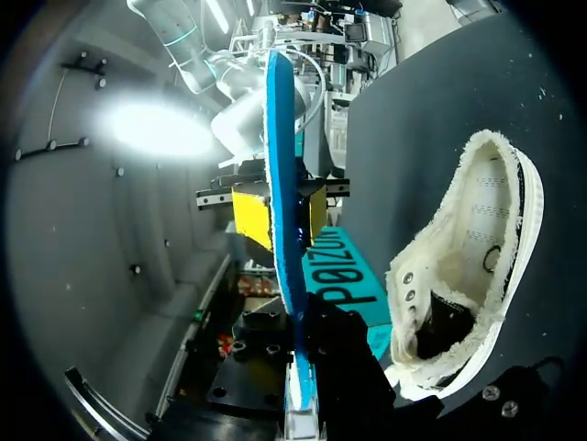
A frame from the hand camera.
distance the insole at (x=285, y=184) to the point at (x=192, y=234) = 178.9 inches
depth diff the point at (x=159, y=214) - the insole at (x=285, y=184) = 102.9 inches
distance from camera to the point at (x=429, y=249) = 4.7 inches
spatial distance the point at (x=341, y=295) to the point at (x=245, y=169) = 9.9 inches
nearer the camera, the point at (x=231, y=387) or the point at (x=212, y=239) = the point at (x=231, y=387)
depth order the point at (x=245, y=169) vs the point at (x=192, y=234) - farther = the point at (x=192, y=234)
camera range to the point at (x=341, y=295) = 12.1 inches
Euclidean distance the point at (x=231, y=387) to the point at (x=429, y=249) = 5.8 inches
